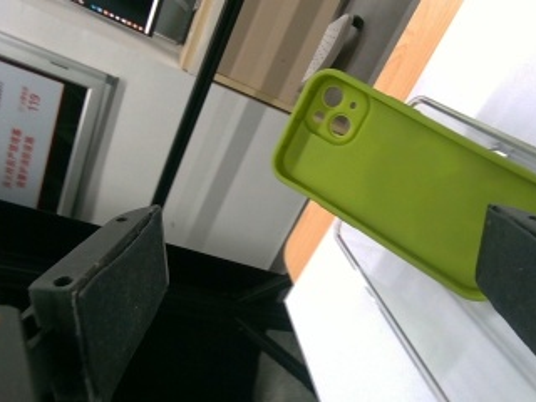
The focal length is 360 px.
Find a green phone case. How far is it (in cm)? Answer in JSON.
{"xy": [402, 178], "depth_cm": 21.3}
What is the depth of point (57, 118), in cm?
117.1
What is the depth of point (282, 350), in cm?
130.1
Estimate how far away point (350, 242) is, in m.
0.342
